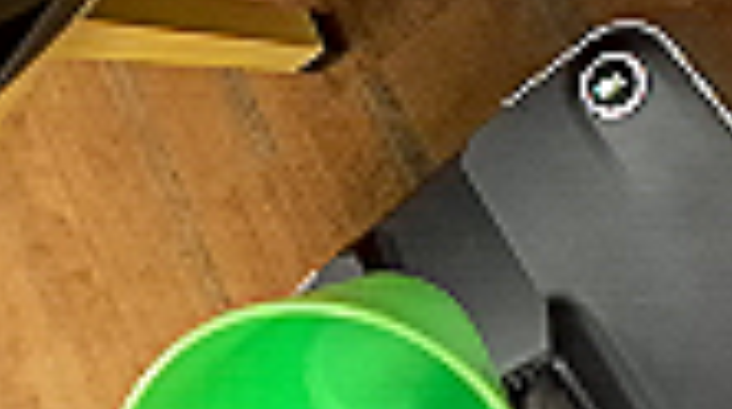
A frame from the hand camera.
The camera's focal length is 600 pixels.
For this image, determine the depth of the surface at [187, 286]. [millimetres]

Approximately 1438 millimetres.

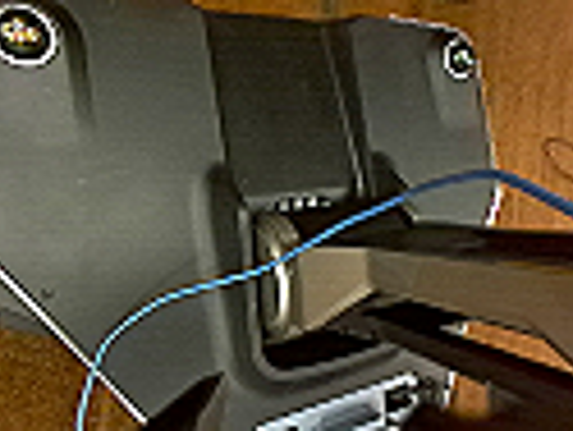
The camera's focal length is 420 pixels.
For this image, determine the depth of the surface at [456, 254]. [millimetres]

Approximately 227 millimetres.

